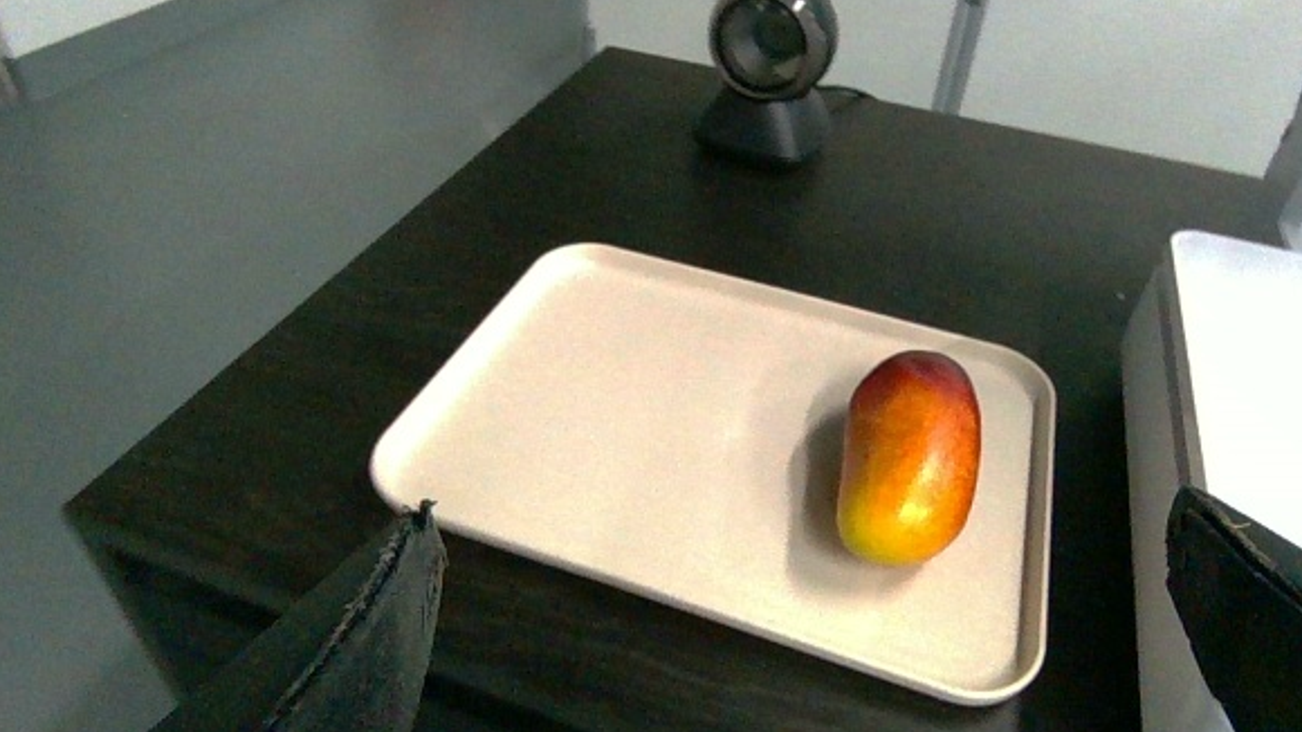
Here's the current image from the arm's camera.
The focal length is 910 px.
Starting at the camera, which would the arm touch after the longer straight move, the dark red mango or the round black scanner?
the round black scanner

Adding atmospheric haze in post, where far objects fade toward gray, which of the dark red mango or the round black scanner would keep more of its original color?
the dark red mango

